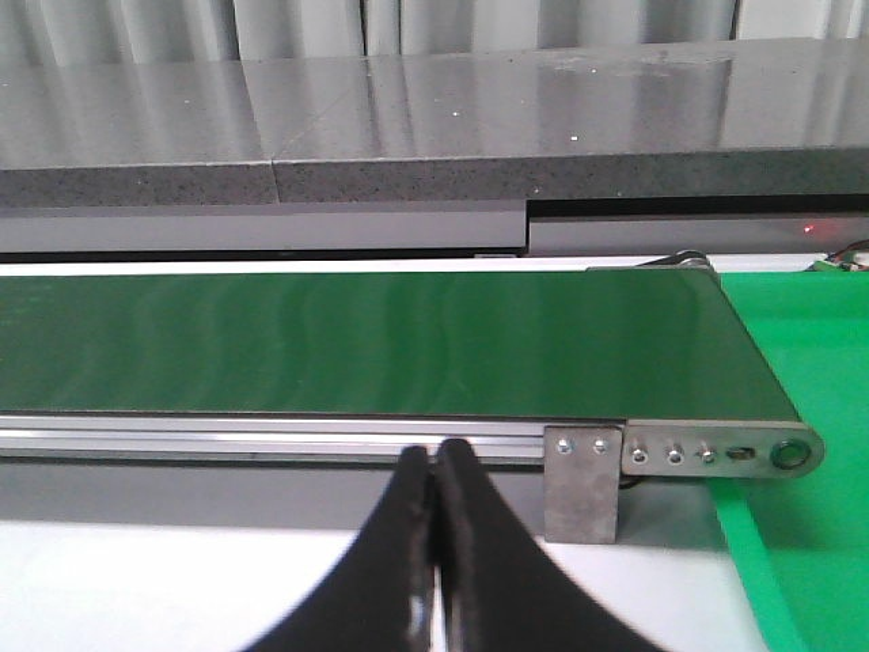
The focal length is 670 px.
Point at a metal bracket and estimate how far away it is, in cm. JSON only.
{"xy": [583, 482], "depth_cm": 30.6}
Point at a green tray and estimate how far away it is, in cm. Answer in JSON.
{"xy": [815, 408], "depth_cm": 40.1}
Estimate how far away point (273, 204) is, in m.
0.61
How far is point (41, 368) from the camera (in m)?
0.35
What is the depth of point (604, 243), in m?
0.61
